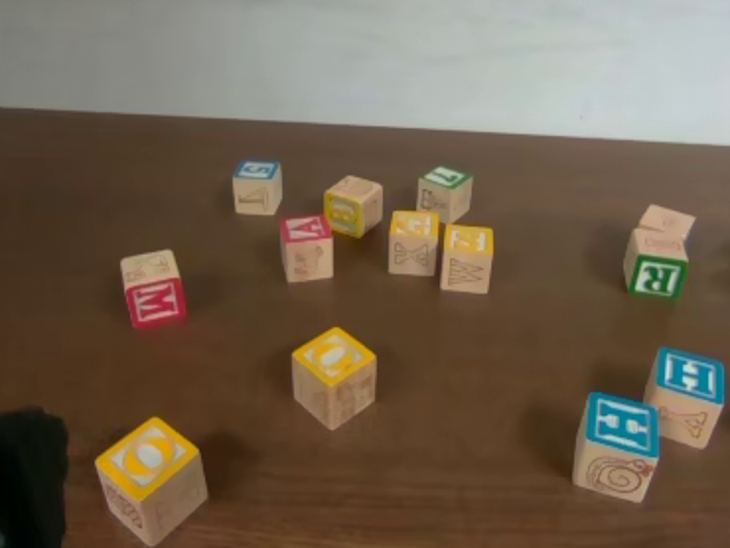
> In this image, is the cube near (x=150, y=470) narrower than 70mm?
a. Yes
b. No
a. Yes
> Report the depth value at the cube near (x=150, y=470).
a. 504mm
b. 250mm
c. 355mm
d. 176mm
b. 250mm
